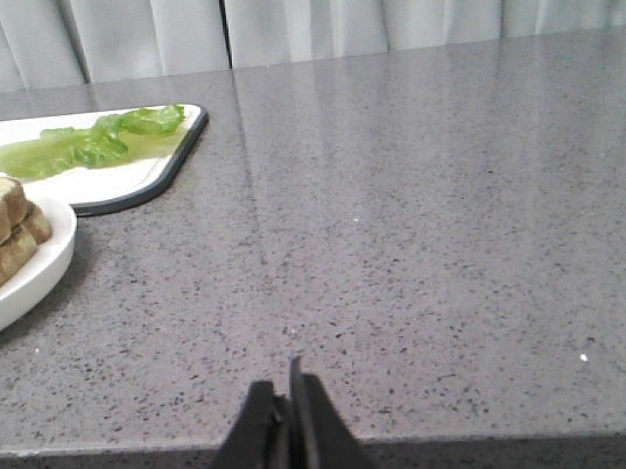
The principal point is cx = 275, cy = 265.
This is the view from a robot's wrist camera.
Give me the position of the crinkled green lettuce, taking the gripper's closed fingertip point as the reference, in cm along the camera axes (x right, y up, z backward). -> (-13.0, 13.5, -35.3)
